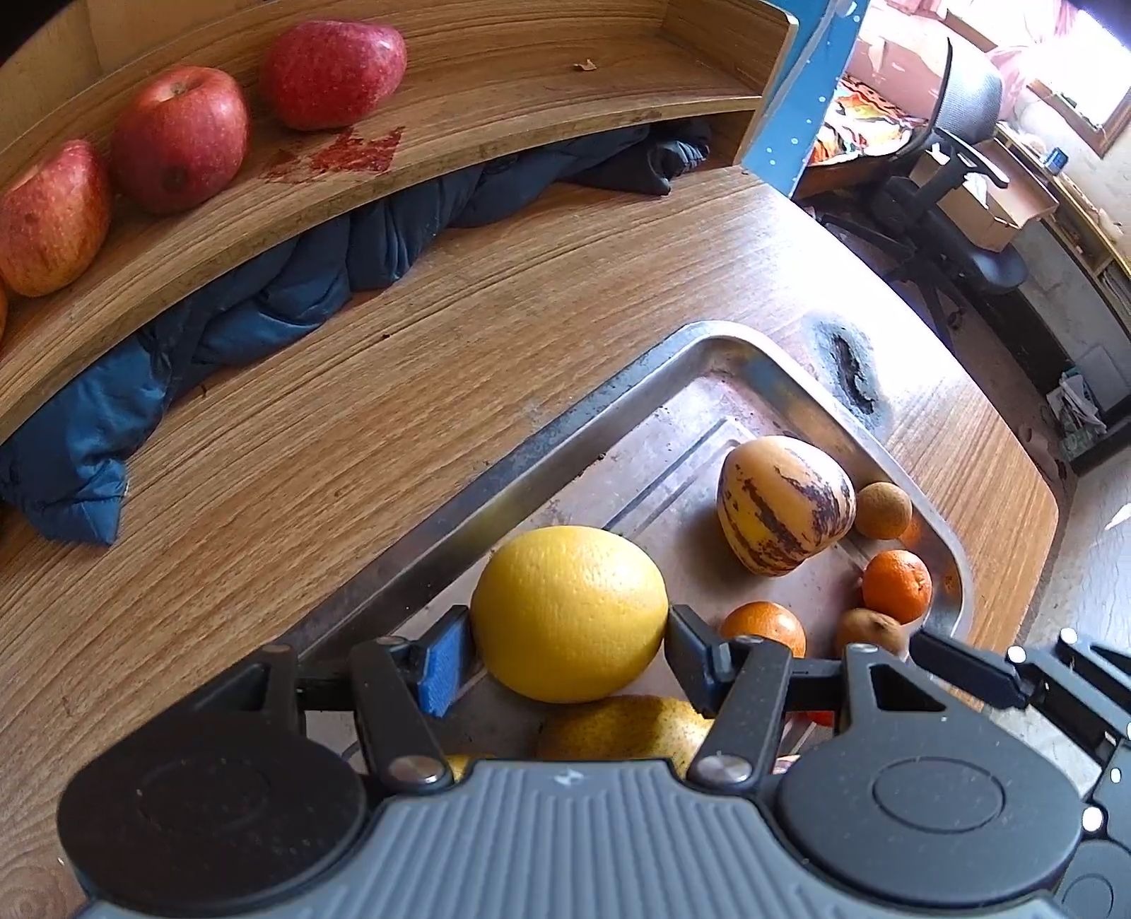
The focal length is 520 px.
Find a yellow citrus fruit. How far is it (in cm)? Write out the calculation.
Location: (567, 604)
Endpoints: (471, 614), (666, 614)
Span in the image = 666 - 471 = 195 px
True span ≈ 5.3 cm
Depth = focal length · true span / span in the image = 520 · 5.3 / 195 = 14.1 cm
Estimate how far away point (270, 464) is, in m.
0.189
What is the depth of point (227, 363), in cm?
19.7
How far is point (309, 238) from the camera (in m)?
0.190
